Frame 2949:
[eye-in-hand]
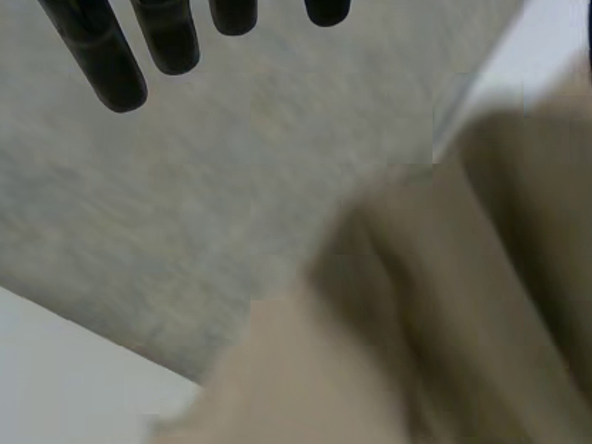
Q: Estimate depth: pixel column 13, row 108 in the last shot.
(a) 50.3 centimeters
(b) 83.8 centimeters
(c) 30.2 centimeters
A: (a)
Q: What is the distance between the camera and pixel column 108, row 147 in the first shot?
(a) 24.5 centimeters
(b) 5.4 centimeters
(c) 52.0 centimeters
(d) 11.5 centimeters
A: (c)
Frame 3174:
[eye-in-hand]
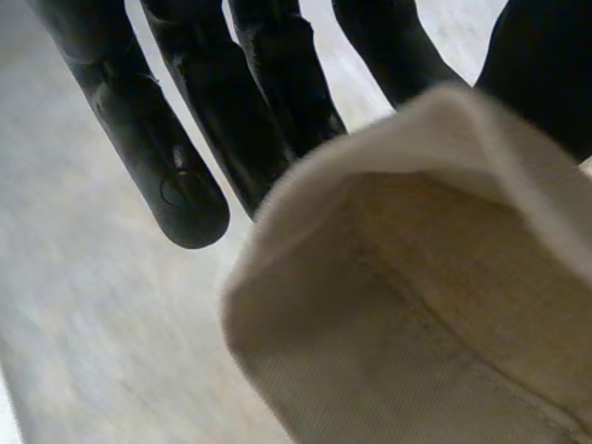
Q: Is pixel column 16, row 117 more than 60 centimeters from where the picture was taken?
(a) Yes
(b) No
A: (a)
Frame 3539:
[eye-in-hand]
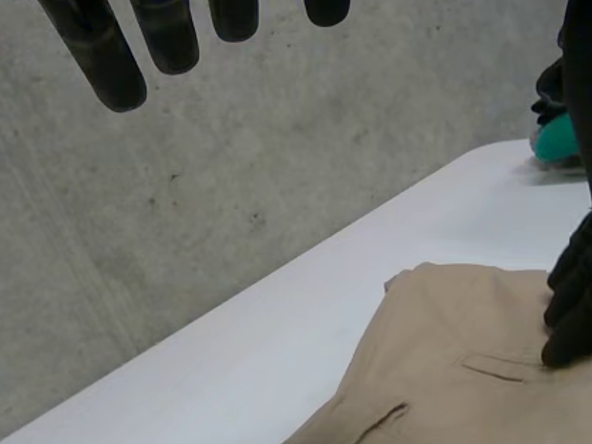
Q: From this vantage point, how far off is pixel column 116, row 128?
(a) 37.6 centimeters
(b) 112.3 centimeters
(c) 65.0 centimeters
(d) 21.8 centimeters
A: (c)
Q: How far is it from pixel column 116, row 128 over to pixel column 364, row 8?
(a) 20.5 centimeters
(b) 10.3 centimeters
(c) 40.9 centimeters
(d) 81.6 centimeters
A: (c)
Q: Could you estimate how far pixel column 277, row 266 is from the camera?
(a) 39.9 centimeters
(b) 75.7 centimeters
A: (b)
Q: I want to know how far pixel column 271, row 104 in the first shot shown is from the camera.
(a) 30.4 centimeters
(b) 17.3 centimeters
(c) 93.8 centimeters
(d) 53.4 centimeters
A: (d)
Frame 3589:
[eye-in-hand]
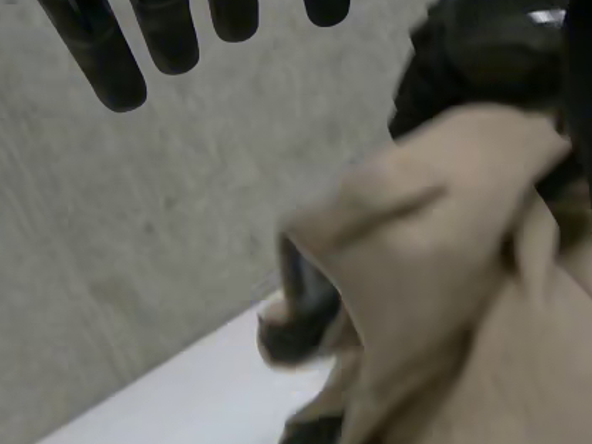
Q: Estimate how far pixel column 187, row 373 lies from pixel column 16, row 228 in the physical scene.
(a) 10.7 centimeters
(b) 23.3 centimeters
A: (b)
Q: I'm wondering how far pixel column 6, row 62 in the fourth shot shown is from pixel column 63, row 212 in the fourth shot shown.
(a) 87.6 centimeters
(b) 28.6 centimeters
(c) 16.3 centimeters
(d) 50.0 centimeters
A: (c)
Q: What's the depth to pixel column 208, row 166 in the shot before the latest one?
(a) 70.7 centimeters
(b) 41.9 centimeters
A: (a)
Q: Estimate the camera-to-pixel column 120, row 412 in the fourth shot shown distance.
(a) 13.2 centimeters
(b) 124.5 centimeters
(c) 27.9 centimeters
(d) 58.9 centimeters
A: (d)
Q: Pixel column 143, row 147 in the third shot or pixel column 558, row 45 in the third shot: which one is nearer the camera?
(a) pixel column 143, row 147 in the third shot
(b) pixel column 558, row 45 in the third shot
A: (a)
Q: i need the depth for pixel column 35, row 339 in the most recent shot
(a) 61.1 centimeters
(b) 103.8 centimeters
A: (a)
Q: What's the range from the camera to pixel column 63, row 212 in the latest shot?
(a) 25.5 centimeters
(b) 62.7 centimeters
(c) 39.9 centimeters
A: (b)
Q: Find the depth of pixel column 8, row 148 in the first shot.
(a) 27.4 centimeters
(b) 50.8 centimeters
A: (b)
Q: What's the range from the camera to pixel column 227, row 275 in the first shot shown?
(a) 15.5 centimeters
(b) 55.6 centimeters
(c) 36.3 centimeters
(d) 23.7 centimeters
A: (b)
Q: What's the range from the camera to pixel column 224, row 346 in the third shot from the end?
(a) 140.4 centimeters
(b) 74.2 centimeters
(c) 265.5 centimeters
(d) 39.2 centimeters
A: (b)
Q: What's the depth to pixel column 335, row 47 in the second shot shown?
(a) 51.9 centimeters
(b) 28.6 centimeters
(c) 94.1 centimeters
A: (c)
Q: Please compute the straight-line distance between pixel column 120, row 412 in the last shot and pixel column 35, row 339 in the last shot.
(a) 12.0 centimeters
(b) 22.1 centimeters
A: (a)
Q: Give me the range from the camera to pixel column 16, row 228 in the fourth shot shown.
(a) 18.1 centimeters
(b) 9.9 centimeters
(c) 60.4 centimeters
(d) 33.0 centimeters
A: (c)
